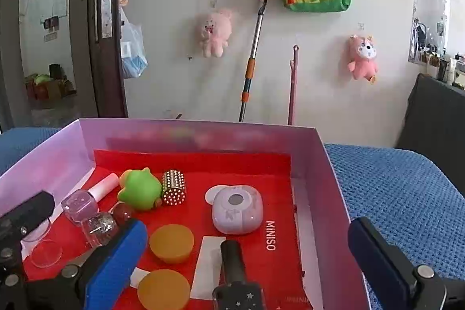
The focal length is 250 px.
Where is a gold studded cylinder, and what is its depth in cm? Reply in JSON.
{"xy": [174, 187], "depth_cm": 23.6}
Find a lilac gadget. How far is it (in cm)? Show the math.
Position in the image: (237, 210)
Opposite edges: (212, 216), (262, 202)
Span in pixels = √((262 - 212)² + (216 - 202)²) = 52 px
True span ≈ 4.7 cm
Distance from the camera = focal length × true span / span in pixels = 250 × 4.7 / 52 = 22.6 cm
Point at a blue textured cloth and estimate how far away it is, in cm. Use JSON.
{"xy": [425, 212], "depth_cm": 23.1}
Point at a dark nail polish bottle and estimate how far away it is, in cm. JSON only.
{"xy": [238, 291], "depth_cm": 14.1}
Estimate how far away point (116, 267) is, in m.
0.076
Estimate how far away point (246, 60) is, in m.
1.190
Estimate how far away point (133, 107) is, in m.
1.373
